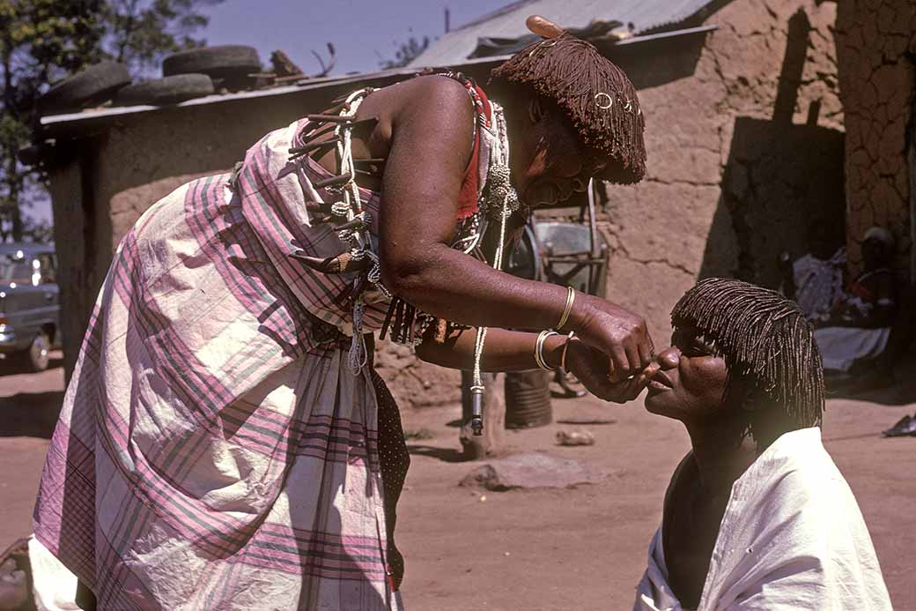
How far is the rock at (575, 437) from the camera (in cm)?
730.1
